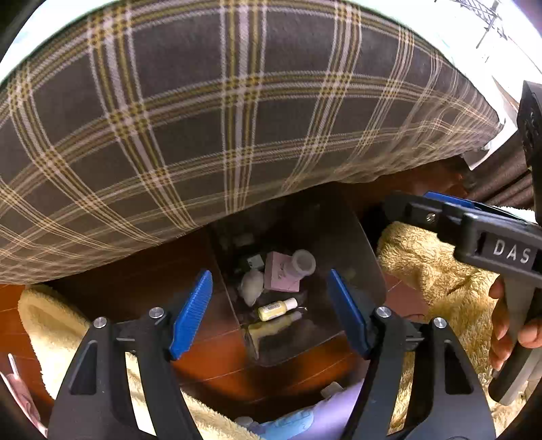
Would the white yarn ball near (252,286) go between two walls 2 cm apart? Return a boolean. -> False
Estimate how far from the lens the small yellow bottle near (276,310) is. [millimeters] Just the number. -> 373
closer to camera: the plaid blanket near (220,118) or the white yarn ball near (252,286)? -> plaid blanket
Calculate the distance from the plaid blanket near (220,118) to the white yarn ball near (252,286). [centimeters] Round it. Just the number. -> 36
